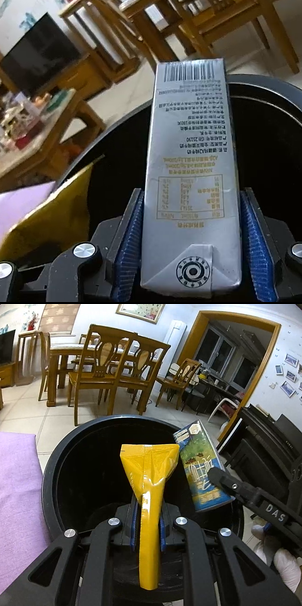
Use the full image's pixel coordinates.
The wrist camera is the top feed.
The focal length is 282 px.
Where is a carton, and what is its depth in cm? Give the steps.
Position in the image: (191, 172)
Edges: (145, 178), (237, 178)
Apparent size = 237 - 145 = 92 px
Real size ~ 3.8 cm
Distance = focal length * real size / apparent size = 282 * 3.8 / 92 = 11.6 cm
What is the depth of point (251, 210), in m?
0.103
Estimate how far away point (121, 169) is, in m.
0.290
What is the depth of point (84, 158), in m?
0.280
